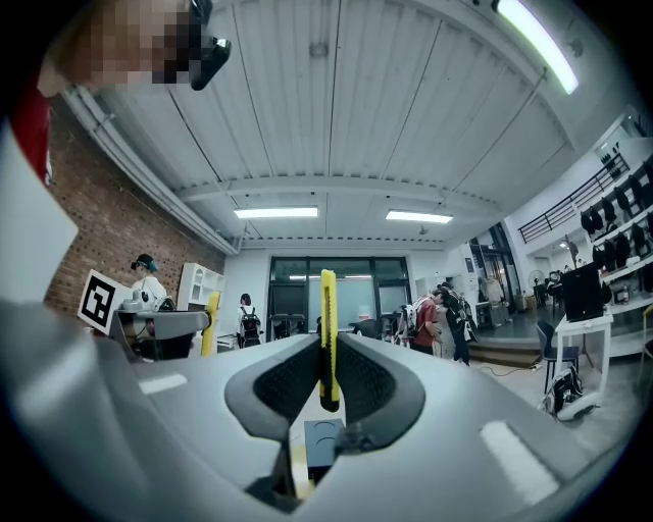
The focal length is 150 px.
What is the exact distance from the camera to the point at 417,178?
1805mm

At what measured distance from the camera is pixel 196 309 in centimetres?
225.9

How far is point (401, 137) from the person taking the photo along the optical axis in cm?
127.4

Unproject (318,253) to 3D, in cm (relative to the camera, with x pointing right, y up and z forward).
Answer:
(-25.5, 12.0, 367.6)

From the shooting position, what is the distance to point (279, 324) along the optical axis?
3292mm

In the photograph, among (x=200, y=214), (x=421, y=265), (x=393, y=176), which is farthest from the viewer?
(x=421, y=265)

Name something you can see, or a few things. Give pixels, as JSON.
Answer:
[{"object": "thin yellow bar", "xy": [328, 326]}]

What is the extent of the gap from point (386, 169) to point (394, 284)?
2.770m

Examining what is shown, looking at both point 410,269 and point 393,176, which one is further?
point 410,269

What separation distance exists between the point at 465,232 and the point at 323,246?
332.3cm

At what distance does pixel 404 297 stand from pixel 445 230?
1.879 m

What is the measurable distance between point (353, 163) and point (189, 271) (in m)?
2.965

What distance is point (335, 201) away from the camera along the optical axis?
91.37 inches

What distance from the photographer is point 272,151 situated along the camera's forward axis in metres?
1.452

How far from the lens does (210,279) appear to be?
2538mm

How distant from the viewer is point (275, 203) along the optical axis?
231.5cm

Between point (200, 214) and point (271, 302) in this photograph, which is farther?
point (271, 302)

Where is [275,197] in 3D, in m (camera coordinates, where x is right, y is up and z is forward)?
(-0.811, 0.928, 2.176)
